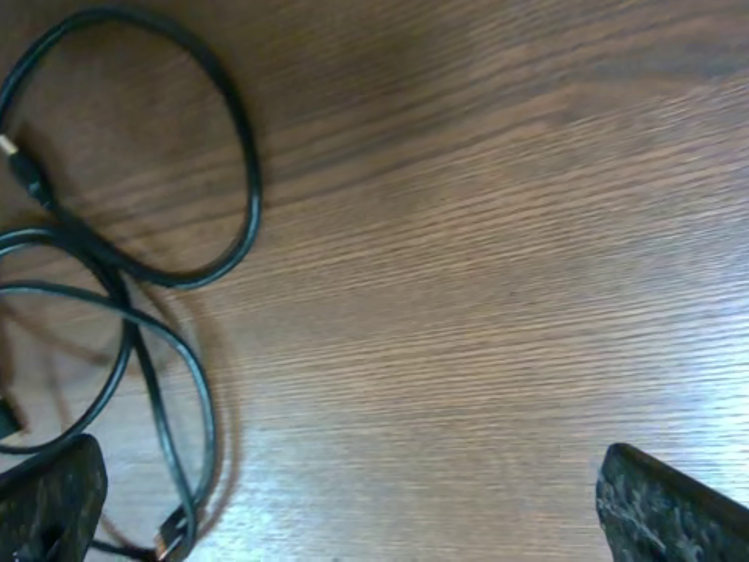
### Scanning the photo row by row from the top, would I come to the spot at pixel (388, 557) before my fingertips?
no

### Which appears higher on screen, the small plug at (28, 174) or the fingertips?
the small plug at (28, 174)

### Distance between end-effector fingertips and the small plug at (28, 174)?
23.4 centimetres

